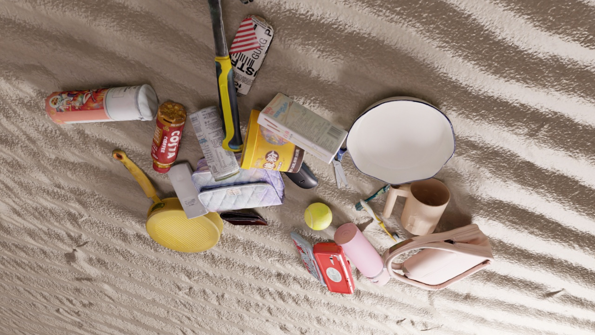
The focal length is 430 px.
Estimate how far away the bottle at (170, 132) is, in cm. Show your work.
Endpoints: (174, 102), (158, 172)
True size ~ 15.5 cm
Apparent size = sqrt((174 - 158)**2 + (172 - 102)**2) = 72 px
Distance = focal length * true size / apparent size = 430 * 15.5 / 72 = 92.6 cm
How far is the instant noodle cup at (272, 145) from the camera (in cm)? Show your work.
Endpoints: (244, 139), (304, 151)
True size ~ 12.1 cm
Apparent size = sqrt((304 - 244)**2 + (151 - 139)**2) = 61 px
Distance = focal length * true size / apparent size = 430 * 12.1 / 61 = 85.3 cm
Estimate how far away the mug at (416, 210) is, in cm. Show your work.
Endpoints: (384, 206), (446, 206)
True size ~ 13.5 cm
Apparent size = 446 - 384 = 62 px
Distance = focal length * true size / apparent size = 430 * 13.5 / 62 = 93.6 cm
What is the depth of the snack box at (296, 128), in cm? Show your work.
Endpoints: (266, 106), (339, 149)
True size ~ 15.9 cm
Apparent size = sqrt((339 - 266)**2 + (149 - 106)**2) = 85 px
Distance = focal length * true size / apparent size = 430 * 15.9 / 85 = 80.4 cm
